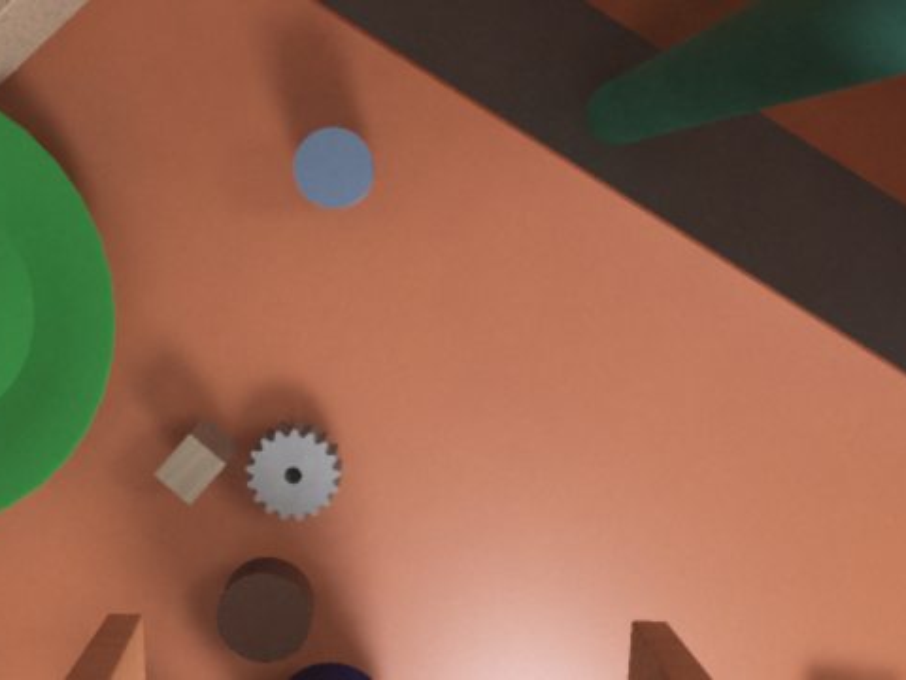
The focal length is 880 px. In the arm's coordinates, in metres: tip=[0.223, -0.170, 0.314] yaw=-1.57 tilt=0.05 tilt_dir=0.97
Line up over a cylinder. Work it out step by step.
Cylinder: at (333, 169)
Spot straight below the gripper: (389, 347)
Error right in the image ≈ -0.024 m
Error up in the image ≈ 0.083 m
Image right, in the arm's axes = (cos(yaw), sin(yaw)) = (cos(-1.57), sin(-1.57)) = (0.001, -1.000)
Image up, in the arm's axes = (-sin(yaw), cos(yaw)) = (1.000, 0.001)
Move = error right × image right + error up × image up = -0.024 × (0.001, -1.000) + 0.083 × (1.000, 0.001) = (0.083, 0.024) m
Target = tip + move = (0.223, -0.170) + (0.083, 0.024) = (0.306, -0.146) m
Distance to move = √(0.083² + 0.024²) = 0.086 m
Lined up before the move (within 0.02 m)? 0.086 ≥ 0.02, so no
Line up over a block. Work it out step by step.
Block: at (197, 459)
Spot straight below the gripper: (389, 347)
Error right in the image ≈ -0.086 m
Error up in the image ≈ -0.047 m
Image right, in the arm's axes = (cos(yaw), sin(yaw)) = (cos(-1.57), sin(-1.57)) = (0.001, -1.000)
Image up, in the arm's axes = (-sin(yaw), cos(yaw)) = (1.000, 0.001)
Move = error right × image right + error up × image up = -0.086 × (0.001, -1.000) + (-0.047) × (1.000, 0.001) = (-0.047, 0.086) m
Target = tip + move = (0.223, -0.170) + (-0.047, 0.086) = (0.176, -0.084) m
Distance to move = √((-0.047)² + 0.086²) = 0.098 m
Lined up before the move (within 0.02 m)? 0.098 ≥ 0.02, so no
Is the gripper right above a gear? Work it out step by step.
Gear: at (287, 480)
Spot straight below the gripper: (389, 347)
Error right in the image ≈ -0.047 m
Error up in the image ≈ -0.061 m
Image right, in the arm's axes = (cos(yaw), sin(yaw)) = (cos(-1.57), sin(-1.57)) = (0.001, -1.000)
Image up, in the arm's axes = (-sin(yaw), cos(yaw)) = (1.000, 0.001)
Move = error right × image right + error up × image up = -0.047 × (0.001, -1.000) + (-0.061) × (1.000, 0.001) = (-0.061, 0.047) m
Target = tip + move = (0.223, -0.170) + (-0.061, 0.047) = (0.162, -0.123) m
Distance to move = √((-0.061)² + 0.047²) = 0.077 m
Lined up (within 0.02 m)? 0.077 ≥ 0.02, so no
